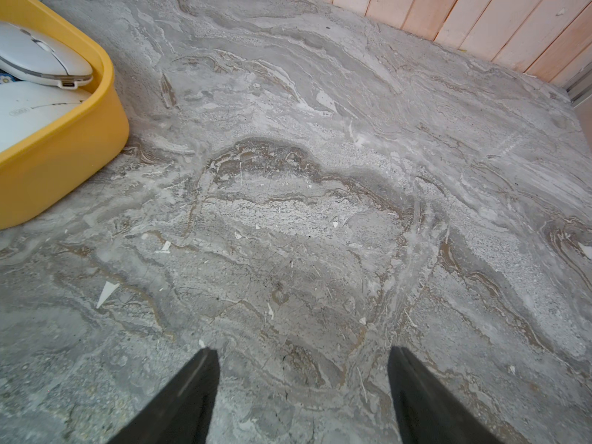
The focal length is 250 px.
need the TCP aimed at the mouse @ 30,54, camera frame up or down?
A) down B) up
B
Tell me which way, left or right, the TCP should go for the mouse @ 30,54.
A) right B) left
B
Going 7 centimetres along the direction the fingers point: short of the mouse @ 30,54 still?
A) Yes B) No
A
